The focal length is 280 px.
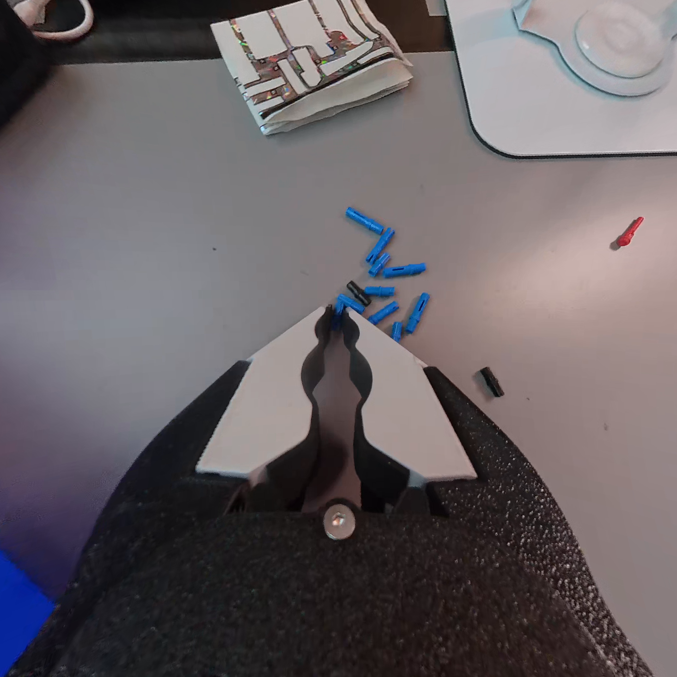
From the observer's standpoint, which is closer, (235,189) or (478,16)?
(235,189)

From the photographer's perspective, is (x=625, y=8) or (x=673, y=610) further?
(x=625, y=8)

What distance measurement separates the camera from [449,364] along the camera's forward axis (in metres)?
0.154

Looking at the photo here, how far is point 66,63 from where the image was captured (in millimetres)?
176

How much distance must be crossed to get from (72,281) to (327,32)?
0.710 ft

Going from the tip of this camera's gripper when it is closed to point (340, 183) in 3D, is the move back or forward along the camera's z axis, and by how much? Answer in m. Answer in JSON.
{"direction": "forward", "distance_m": 0.020}

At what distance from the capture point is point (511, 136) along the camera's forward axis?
0.602ft

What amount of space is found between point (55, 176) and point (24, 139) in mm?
31

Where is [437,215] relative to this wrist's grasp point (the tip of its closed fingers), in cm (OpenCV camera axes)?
(6.0, -6.0, 2.0)

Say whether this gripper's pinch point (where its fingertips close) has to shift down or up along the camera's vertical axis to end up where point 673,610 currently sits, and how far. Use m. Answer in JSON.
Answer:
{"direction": "down", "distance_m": 0.144}

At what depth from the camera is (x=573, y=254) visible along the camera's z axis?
6.80 inches

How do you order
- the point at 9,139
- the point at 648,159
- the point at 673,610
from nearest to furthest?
the point at 673,610
the point at 9,139
the point at 648,159

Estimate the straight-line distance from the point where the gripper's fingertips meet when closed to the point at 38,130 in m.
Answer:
0.205

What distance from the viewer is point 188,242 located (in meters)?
0.158

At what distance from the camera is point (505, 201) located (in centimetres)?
17.7

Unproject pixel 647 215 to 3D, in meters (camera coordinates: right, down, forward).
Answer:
(0.198, -0.079, 0.182)

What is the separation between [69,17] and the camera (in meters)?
0.181

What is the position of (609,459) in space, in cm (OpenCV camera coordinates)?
(14.2, 6.4, 14.9)

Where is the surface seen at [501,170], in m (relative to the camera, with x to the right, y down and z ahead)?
(0.104, -0.107, 0.182)

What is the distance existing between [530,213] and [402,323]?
4.36 inches

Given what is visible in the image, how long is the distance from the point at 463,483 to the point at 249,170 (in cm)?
18.8

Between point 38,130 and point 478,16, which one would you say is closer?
point 38,130

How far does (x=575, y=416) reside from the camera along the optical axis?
152 millimetres

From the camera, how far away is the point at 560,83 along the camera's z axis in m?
0.195

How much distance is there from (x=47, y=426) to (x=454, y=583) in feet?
0.591

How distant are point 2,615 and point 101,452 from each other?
58 millimetres

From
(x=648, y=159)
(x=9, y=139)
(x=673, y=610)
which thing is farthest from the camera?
(x=648, y=159)
